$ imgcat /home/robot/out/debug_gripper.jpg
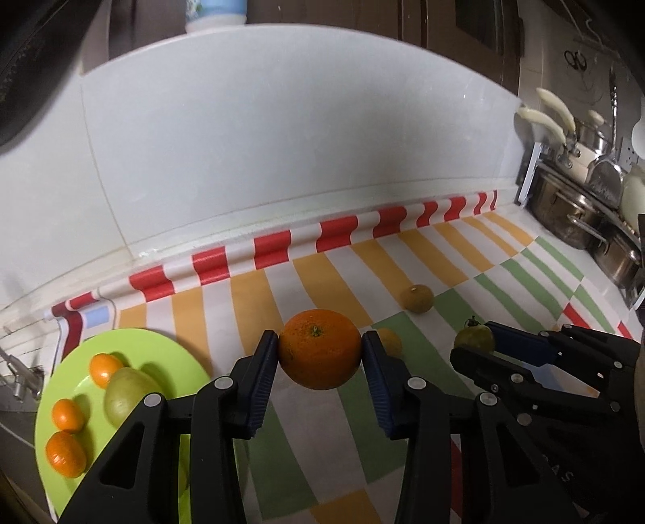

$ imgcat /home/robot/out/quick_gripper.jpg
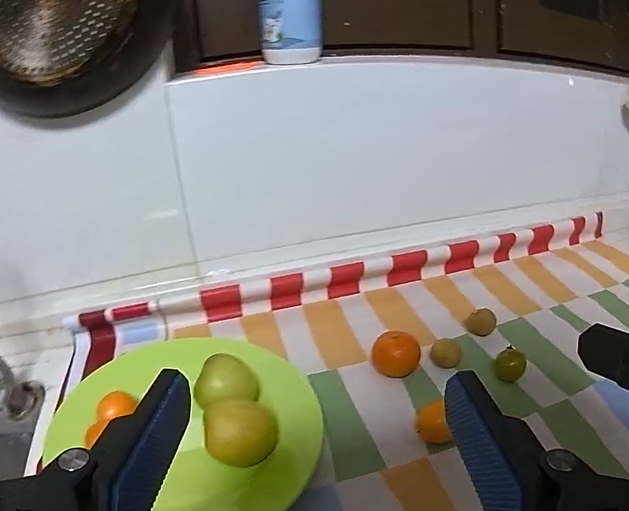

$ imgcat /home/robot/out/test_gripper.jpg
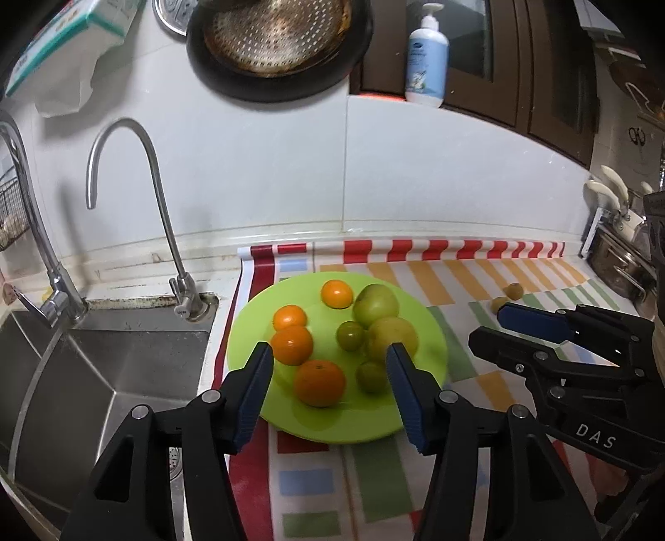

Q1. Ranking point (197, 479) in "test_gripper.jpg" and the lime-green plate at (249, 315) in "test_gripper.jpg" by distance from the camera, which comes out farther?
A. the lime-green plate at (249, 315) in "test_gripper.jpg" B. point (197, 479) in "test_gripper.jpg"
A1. A

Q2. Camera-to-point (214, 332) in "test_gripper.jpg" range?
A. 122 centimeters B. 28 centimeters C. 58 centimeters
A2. B

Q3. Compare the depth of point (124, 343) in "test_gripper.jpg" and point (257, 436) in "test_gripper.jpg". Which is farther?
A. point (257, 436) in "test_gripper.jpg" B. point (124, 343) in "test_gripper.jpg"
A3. B

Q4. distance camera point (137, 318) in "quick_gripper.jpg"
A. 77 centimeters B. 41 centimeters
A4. B

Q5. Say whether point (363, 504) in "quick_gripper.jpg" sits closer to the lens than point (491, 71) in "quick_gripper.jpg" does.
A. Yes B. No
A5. A

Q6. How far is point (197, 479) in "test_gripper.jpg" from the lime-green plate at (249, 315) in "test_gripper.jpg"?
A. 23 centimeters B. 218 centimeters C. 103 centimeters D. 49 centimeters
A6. A

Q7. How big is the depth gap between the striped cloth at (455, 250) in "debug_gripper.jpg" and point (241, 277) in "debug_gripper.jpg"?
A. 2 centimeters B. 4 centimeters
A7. B

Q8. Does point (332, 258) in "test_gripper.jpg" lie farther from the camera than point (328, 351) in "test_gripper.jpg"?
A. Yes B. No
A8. A

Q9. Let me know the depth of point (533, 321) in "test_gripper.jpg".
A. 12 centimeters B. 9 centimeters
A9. A

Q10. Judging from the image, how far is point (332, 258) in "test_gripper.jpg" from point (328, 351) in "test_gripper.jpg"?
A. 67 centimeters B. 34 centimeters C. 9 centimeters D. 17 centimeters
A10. D

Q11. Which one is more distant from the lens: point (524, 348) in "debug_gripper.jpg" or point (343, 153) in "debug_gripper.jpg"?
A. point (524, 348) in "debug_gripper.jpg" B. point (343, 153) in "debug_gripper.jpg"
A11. B

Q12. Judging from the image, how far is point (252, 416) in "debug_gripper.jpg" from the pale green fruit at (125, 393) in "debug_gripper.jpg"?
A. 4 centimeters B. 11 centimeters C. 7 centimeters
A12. B

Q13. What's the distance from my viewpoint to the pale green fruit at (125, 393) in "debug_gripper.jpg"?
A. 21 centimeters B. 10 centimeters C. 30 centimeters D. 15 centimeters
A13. B

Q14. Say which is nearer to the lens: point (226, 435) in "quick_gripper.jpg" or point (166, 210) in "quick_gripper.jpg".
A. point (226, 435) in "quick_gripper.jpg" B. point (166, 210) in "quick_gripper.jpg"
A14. A

